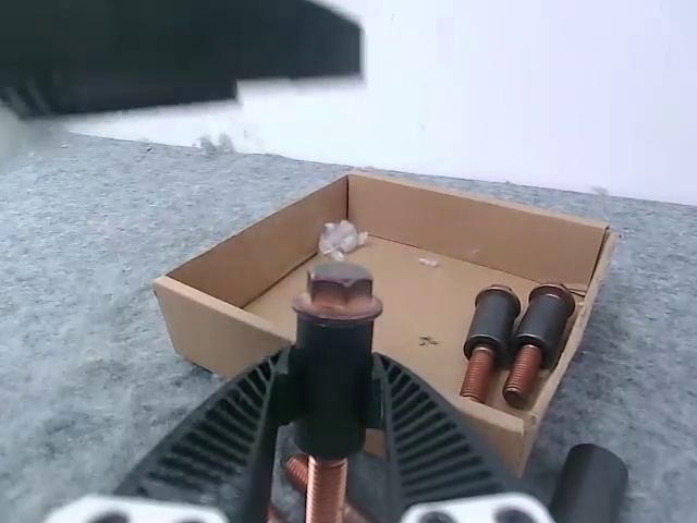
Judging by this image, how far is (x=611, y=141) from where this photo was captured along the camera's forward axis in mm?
382

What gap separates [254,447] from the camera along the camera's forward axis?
0.090 metres

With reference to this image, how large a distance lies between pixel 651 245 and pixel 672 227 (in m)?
0.036

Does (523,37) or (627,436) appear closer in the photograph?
(627,436)

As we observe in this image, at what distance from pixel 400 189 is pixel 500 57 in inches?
6.18

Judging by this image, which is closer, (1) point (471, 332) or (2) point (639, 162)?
(1) point (471, 332)

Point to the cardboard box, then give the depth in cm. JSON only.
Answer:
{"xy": [218, 321], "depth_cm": 19.6}

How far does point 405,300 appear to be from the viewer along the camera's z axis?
27.1 cm

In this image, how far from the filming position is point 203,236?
0.352 m

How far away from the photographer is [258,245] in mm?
267

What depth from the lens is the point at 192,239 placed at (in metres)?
0.349

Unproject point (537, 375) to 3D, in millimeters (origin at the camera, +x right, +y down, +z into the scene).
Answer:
(79, 48, 204)

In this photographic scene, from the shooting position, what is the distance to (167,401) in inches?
8.47

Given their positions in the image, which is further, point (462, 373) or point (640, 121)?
point (640, 121)

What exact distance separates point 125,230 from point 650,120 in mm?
395

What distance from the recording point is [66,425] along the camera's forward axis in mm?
208

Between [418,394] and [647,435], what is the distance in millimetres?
138

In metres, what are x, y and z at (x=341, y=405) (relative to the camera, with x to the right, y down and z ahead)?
(-0.001, 0.035, 0.119)
